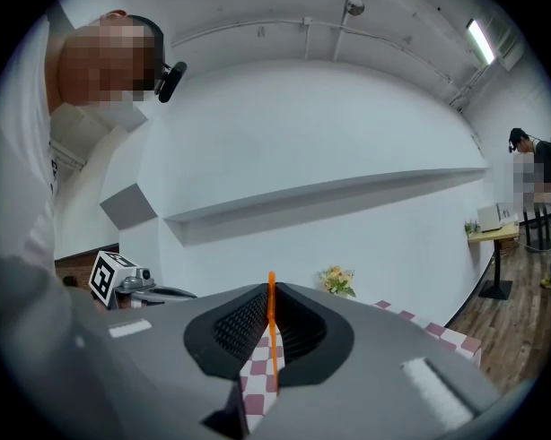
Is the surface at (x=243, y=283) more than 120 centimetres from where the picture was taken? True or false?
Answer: False
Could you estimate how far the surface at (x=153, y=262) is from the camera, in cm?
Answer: 52.3
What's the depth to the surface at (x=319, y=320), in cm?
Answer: 6.3
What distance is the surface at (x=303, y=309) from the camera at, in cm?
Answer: 7.5
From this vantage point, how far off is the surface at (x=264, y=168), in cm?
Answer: 62.3
